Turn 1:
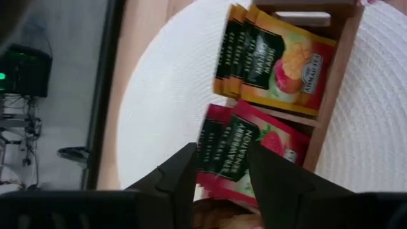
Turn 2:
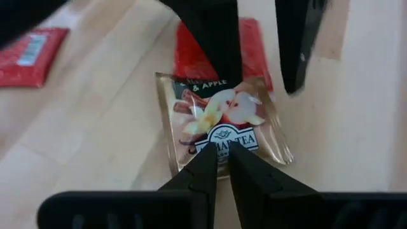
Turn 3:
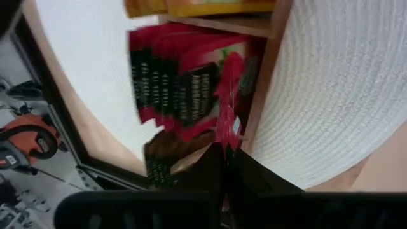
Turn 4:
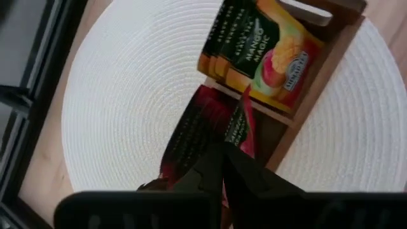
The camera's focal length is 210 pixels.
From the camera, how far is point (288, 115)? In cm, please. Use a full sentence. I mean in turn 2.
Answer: The estimated depth of point (288, 115) from the camera is 10.9 centimetres.
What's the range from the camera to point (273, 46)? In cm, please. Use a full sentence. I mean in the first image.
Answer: The depth of point (273, 46) is 15.2 centimetres.
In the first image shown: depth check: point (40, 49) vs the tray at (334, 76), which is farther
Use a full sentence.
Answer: Measured from the camera, the farther of point (40, 49) and the tray at (334, 76) is point (40, 49).
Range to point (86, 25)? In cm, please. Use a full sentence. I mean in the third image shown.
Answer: Point (86, 25) sits 21.5 centimetres from the camera.
